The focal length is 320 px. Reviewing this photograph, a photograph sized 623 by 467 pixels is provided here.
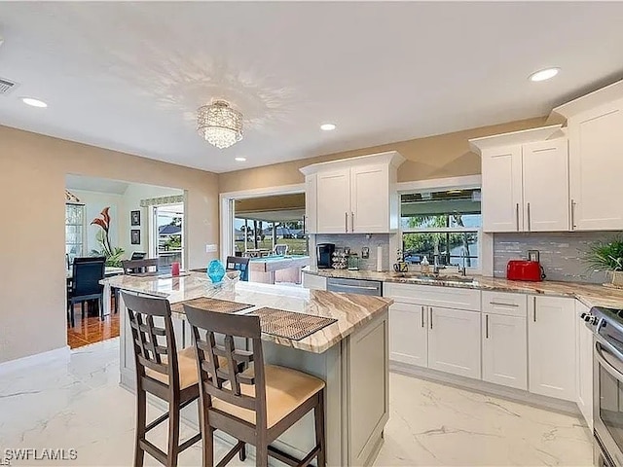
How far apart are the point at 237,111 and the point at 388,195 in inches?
73.3

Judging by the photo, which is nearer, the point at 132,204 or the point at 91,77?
the point at 91,77

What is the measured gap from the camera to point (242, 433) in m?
1.43

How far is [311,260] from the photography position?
4.58 m

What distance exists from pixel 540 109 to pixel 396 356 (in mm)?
2685

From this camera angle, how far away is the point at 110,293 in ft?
18.6

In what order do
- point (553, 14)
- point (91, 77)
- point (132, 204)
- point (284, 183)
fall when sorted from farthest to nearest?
point (132, 204) → point (284, 183) → point (91, 77) → point (553, 14)

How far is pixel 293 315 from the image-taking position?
1896 millimetres

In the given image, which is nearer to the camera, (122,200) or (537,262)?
(537,262)

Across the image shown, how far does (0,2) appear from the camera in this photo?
1.58m

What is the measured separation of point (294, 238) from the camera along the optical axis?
840 cm

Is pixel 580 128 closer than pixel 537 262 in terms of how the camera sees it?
Yes

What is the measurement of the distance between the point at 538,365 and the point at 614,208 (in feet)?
4.36

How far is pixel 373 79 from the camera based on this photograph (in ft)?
7.81

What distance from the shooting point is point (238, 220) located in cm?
673

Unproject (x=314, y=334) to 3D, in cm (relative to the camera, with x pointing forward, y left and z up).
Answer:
(154, -2, -48)

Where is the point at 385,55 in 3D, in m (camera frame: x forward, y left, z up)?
(2.07, -0.48, 1.14)

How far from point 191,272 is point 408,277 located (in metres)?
2.51

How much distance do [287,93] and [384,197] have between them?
1655 mm

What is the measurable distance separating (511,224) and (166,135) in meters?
3.70

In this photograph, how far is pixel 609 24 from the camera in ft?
5.78

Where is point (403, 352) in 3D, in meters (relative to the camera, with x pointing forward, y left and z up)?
(3.23, -0.92, -1.19)

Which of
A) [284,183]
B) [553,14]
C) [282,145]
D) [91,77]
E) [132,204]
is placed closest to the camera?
[553,14]
